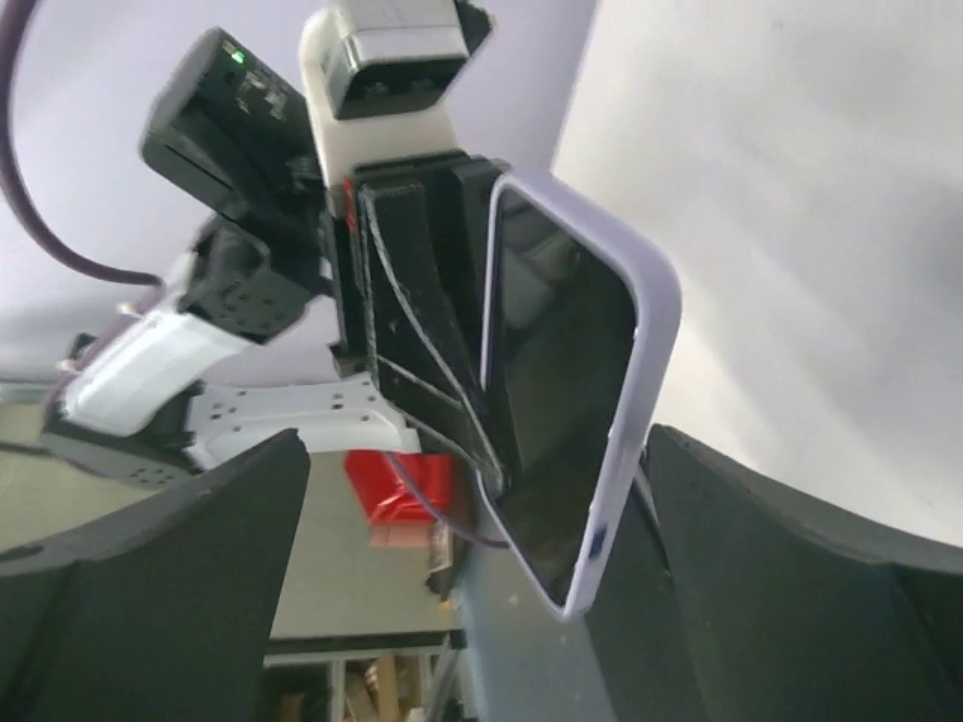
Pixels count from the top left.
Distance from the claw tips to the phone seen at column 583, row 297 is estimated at four centimetres.
